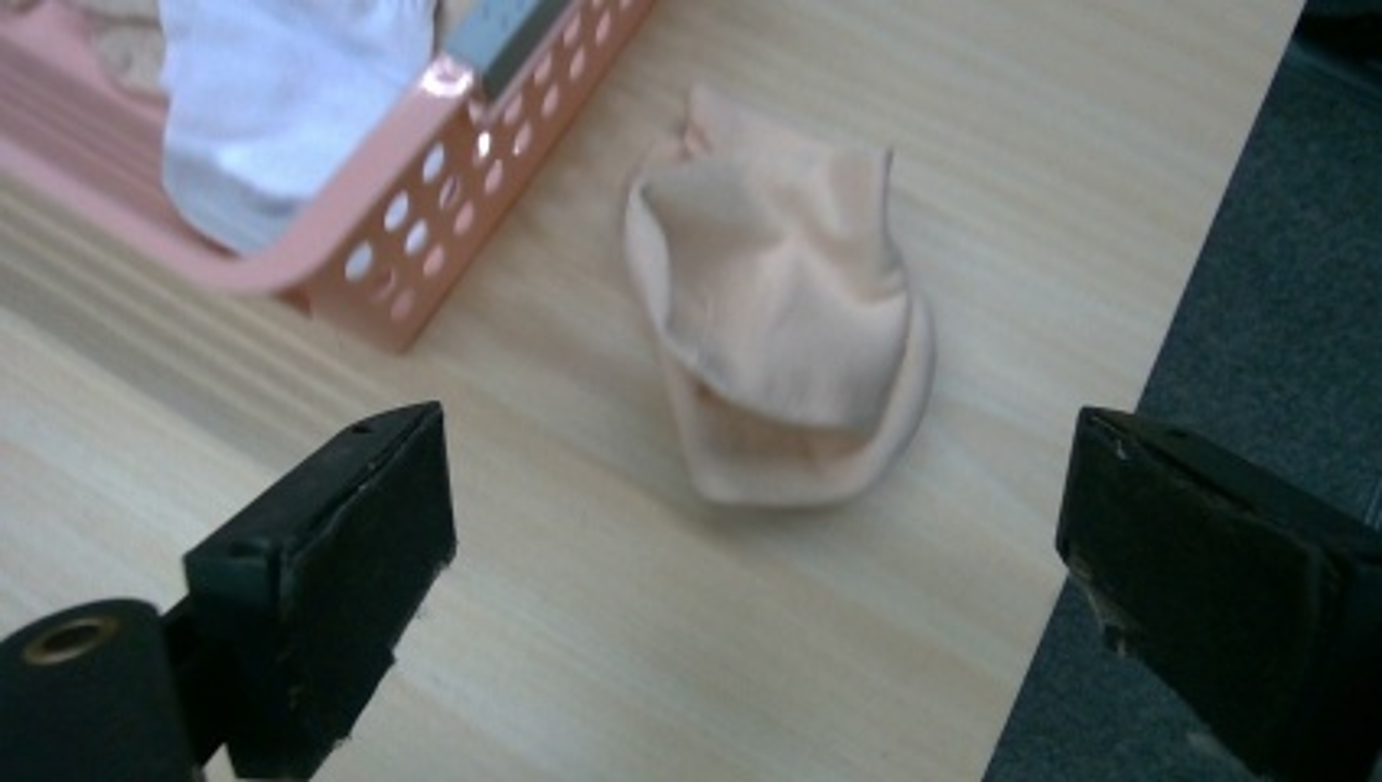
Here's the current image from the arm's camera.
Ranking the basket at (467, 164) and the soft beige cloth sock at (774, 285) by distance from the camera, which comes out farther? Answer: the soft beige cloth sock
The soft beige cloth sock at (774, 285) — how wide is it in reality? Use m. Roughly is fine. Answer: roughly 0.08 metres
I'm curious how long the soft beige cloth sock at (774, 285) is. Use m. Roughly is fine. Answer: roughly 0.13 metres
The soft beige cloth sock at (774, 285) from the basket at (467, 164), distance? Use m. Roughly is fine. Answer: roughly 0.10 metres
